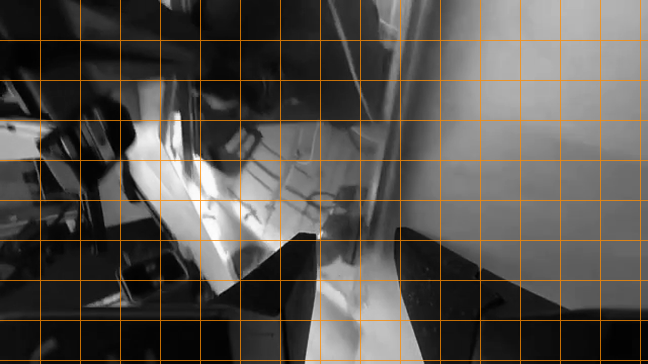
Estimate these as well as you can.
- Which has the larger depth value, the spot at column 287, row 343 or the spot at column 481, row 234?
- The spot at column 481, row 234.
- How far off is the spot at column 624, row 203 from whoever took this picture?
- 6.2 centimeters.
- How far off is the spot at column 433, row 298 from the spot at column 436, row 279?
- 0.5 centimeters.
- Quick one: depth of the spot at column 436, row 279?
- 7.6 centimeters.
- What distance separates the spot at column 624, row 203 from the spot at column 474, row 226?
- 3.1 centimeters.
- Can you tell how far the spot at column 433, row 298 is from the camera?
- 7.8 centimeters.
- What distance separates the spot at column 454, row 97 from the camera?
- 8.3 centimeters.
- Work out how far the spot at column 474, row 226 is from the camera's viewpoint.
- 8.6 centimeters.
